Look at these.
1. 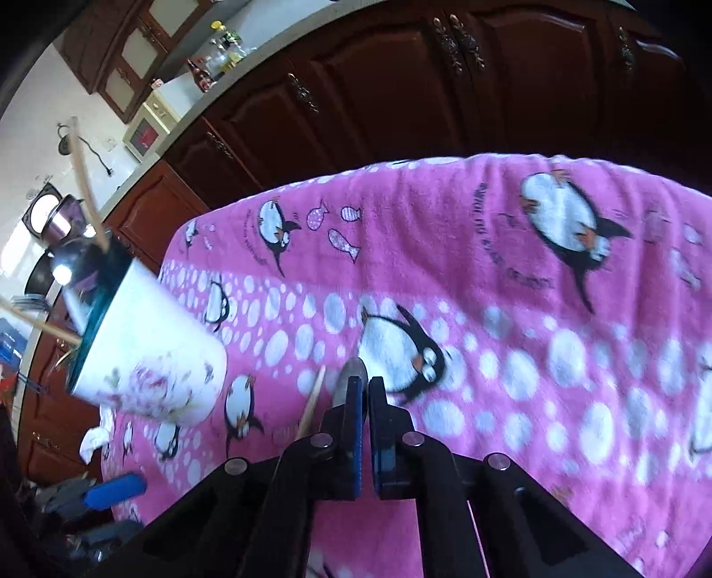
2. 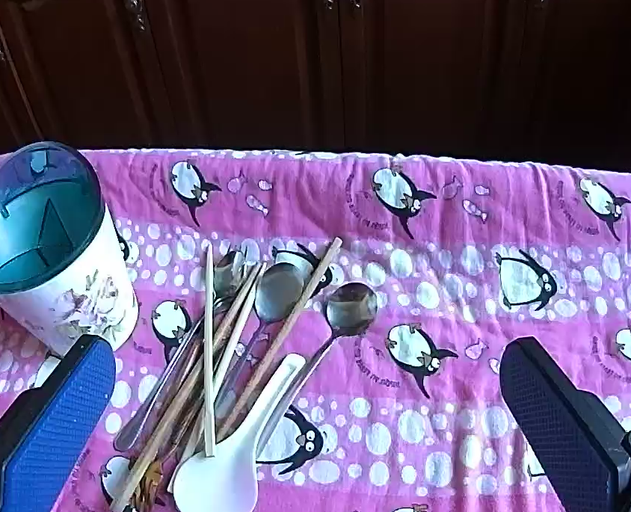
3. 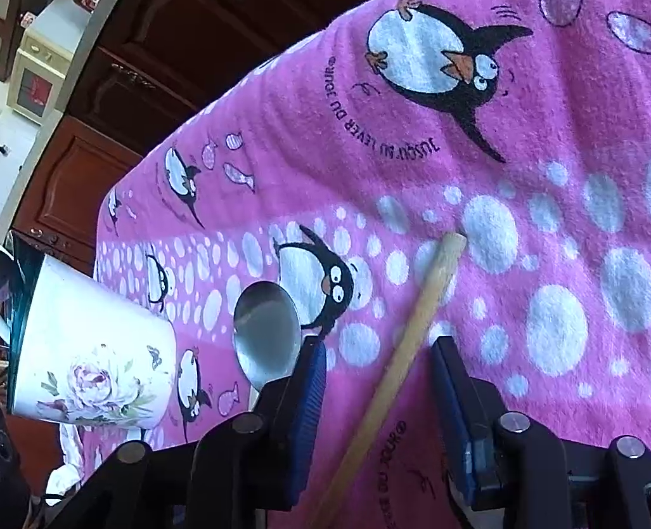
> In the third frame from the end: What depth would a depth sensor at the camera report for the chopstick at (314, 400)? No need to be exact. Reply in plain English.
Estimated at 0.15 meters.
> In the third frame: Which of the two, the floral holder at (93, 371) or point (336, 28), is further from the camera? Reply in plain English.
The floral holder at (93, 371) is the more distant one.
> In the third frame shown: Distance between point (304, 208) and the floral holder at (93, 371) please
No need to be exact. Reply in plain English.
Close to 0.17 meters.
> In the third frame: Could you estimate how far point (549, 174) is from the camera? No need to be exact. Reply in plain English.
Depth: 0.10 meters.
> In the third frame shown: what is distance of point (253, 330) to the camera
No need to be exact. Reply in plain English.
Its depth is about 0.18 meters.
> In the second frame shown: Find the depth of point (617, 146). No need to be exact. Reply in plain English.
Somewhere near 1.02 meters.
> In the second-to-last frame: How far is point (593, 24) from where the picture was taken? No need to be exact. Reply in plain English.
It's about 0.78 meters away.
